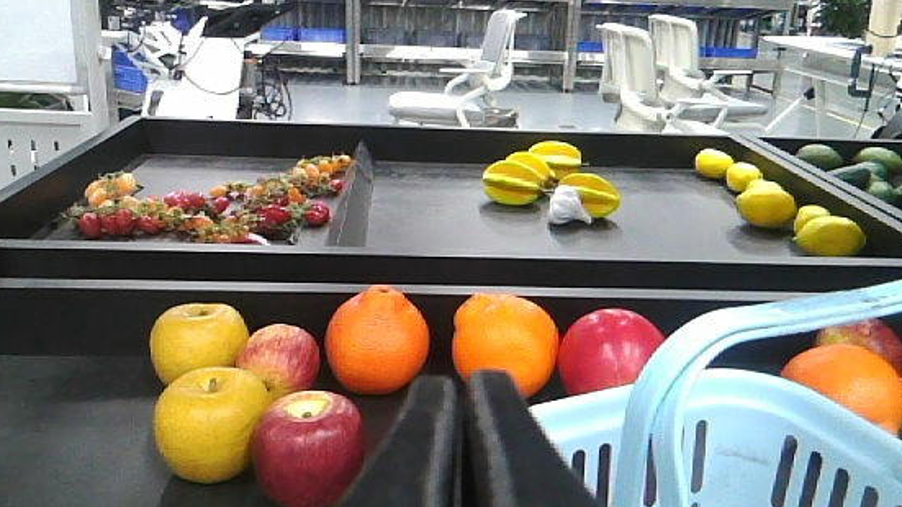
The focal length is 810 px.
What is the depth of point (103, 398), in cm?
68.1
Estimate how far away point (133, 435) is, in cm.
63.0
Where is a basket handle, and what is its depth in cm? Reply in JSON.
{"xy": [655, 408], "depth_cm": 27.3}
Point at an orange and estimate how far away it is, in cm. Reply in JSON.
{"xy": [503, 332], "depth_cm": 67.9}
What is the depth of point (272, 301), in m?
0.752
